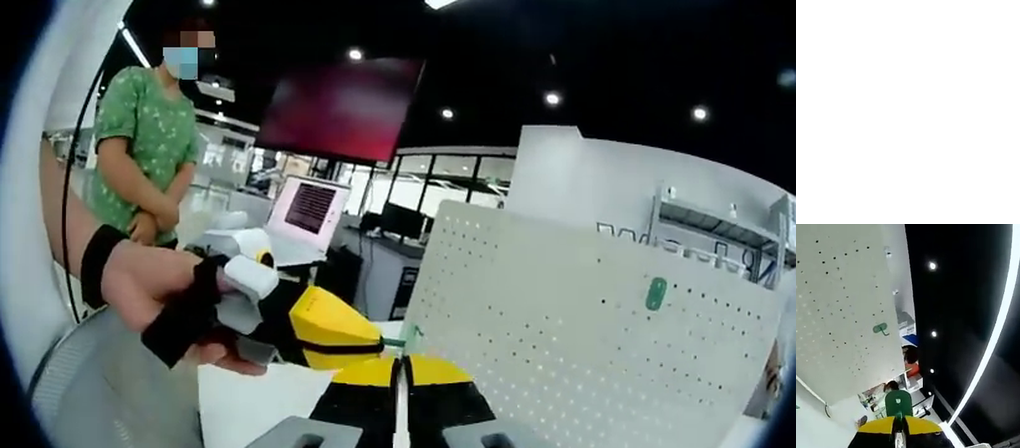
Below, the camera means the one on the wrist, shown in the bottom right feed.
The depth of the white pegboard mounting plate at (807, 284) is 0.9 feet.
In the depth comparison of pixel (909, 279) and pixel (987, 293), the closer one is pixel (987, 293).
The white pegboard mounting plate at (807, 284) and pixel (835, 406) are 1.9 feet apart.
Relative to the camera, pixel (835, 406) sits at a depth of 2.1 feet.
Straight-line distance, pixel (952, 419) to pixel (987, 293): 13.2 feet.
